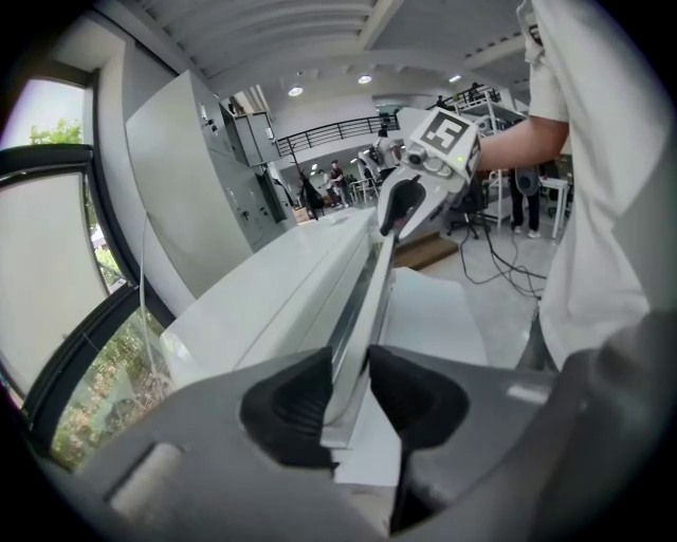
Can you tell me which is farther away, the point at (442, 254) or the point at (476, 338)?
The point at (442, 254)
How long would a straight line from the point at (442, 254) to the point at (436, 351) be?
164.8 centimetres
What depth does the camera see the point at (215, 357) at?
9.1 centimetres
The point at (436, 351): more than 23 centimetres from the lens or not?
Yes
